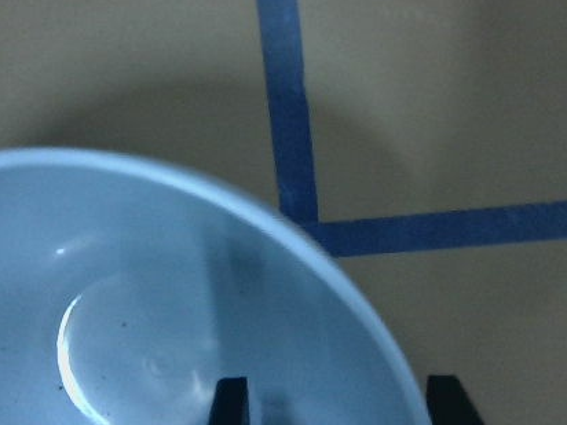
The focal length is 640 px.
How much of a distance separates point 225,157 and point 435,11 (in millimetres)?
62

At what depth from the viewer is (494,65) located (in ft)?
0.499

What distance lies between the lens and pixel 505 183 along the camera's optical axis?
159 mm

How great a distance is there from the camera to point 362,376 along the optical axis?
0.145m

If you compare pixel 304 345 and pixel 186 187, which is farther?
pixel 304 345

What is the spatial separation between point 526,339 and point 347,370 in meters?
0.052

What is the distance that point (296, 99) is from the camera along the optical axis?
0.157 meters

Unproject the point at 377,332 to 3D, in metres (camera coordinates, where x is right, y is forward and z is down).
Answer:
(0.020, 0.138, 0.026)

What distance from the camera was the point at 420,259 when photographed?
165 mm

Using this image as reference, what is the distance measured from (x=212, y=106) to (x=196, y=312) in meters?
0.054

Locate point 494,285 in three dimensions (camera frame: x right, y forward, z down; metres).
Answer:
(0.055, 0.166, 0.019)

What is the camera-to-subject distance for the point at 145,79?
158mm

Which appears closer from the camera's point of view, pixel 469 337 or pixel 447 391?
pixel 447 391

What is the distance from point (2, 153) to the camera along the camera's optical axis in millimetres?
166

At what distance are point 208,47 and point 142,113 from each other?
0.024 metres

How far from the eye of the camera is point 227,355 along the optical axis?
171 mm

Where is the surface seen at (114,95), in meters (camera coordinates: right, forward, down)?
(-0.042, 0.160, -0.029)

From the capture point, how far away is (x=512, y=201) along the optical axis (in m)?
0.160

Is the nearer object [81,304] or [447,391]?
[447,391]

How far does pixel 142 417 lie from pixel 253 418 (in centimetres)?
3.1

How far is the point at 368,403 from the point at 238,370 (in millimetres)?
40
